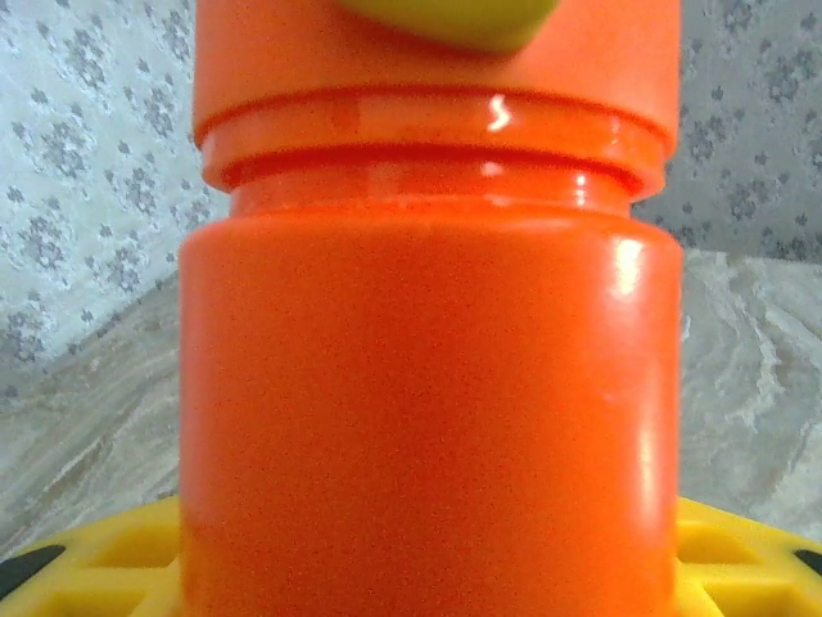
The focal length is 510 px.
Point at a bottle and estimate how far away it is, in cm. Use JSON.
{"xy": [429, 346], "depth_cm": 4.5}
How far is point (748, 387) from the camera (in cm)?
38.8
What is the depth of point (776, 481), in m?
0.32
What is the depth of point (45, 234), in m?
0.45
